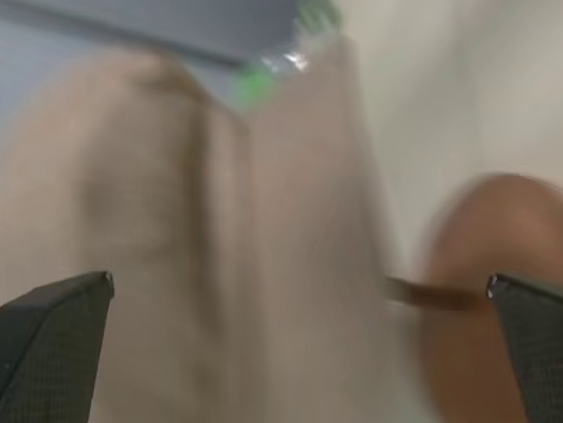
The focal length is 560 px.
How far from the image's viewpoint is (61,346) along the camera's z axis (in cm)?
7.7

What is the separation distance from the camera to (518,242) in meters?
0.283

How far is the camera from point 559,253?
0.256 meters

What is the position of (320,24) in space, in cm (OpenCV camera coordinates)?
(4.7, -22.9, 69.9)

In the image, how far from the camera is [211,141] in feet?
0.830

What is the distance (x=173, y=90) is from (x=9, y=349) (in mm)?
202

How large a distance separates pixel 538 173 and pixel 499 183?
0.026 m

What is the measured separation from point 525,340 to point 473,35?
330 millimetres

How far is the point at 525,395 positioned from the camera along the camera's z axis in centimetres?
9.5

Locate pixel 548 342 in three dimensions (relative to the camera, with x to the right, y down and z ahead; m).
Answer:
(0.042, 0.021, 0.088)

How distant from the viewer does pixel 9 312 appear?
0.244ft

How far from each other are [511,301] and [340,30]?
606 mm

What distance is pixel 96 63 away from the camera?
252 mm

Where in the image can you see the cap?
(180, 328)

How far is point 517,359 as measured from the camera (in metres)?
0.098
